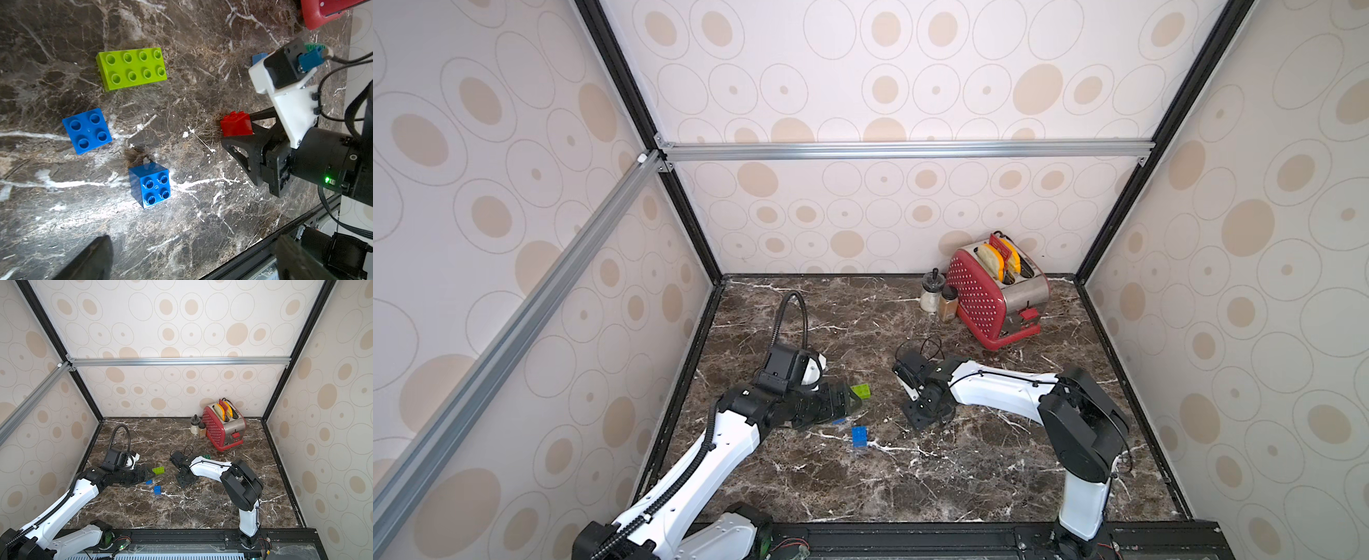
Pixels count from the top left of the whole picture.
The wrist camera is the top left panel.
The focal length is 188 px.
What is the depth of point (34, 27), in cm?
15.6
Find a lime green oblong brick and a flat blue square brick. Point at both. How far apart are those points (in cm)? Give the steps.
Lime green oblong brick: pixel (131, 68), depth ≈ 18.5 cm
Flat blue square brick: pixel (87, 131), depth ≈ 16.8 cm
Difference across the image ≈ 6.8 cm
Depth difference = 18.5 − 16.8 = 1.7 cm
Total distance = √(difference across the image² + depth difference²) = √(6.8² + 1.7²) = 7.0 cm
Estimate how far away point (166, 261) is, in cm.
25.9
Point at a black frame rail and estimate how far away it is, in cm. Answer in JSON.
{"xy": [231, 265], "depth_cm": 34.0}
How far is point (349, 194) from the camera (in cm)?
17.7
